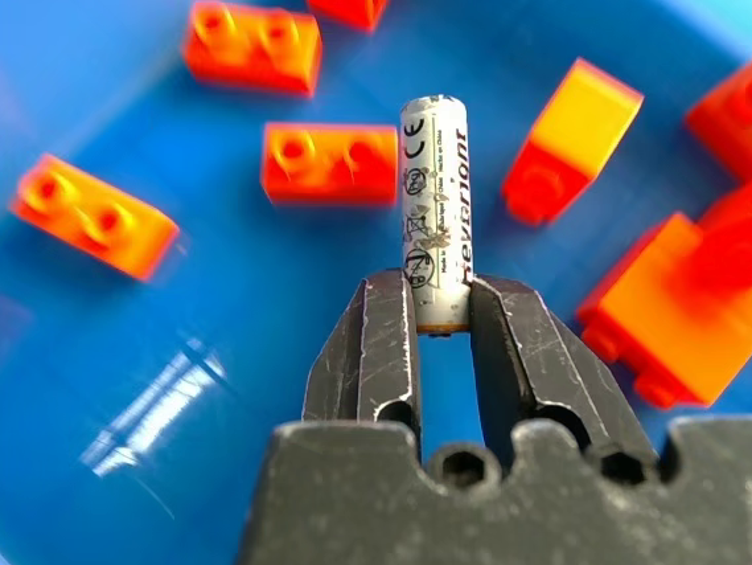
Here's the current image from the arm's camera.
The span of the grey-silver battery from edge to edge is 1.4 cm.
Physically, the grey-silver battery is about 4.8 cm in length.
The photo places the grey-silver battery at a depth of 10.2 cm.
